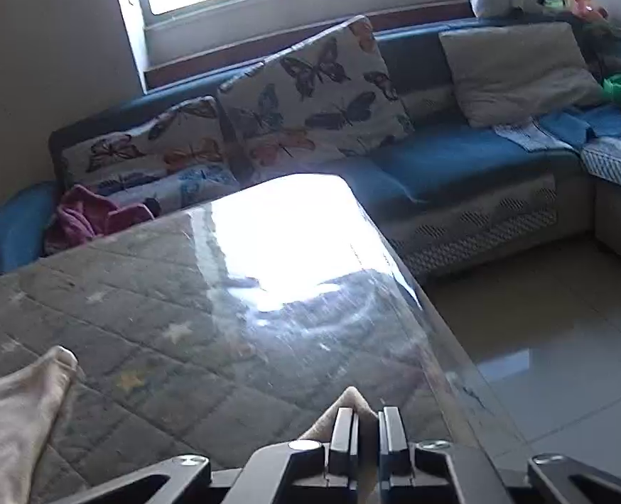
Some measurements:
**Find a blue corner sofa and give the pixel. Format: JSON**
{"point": [472, 165]}

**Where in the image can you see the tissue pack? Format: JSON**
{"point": null}

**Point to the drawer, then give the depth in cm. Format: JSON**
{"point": null, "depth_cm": null}

